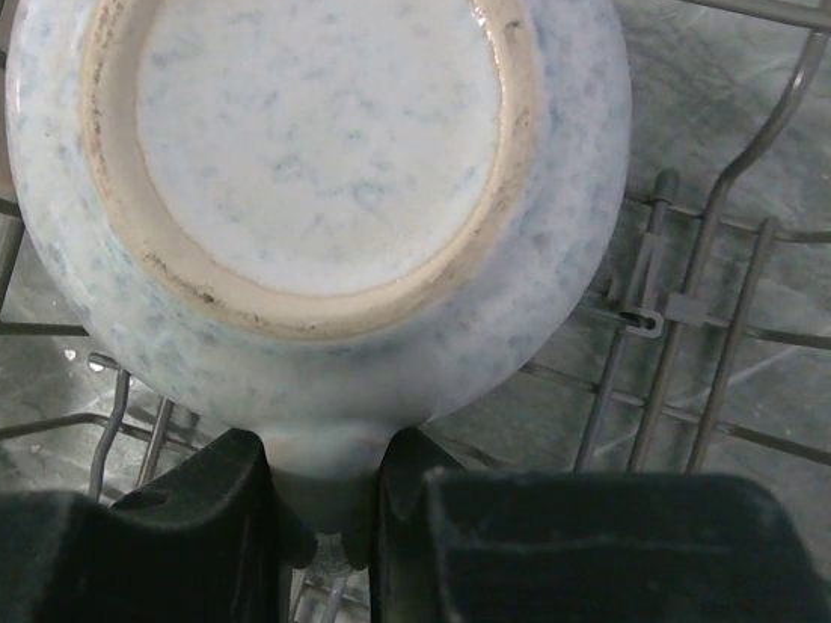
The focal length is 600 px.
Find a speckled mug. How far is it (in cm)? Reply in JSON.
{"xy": [320, 186], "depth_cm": 8.2}
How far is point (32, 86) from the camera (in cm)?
8.6
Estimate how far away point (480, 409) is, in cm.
18.2
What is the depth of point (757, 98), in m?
0.17
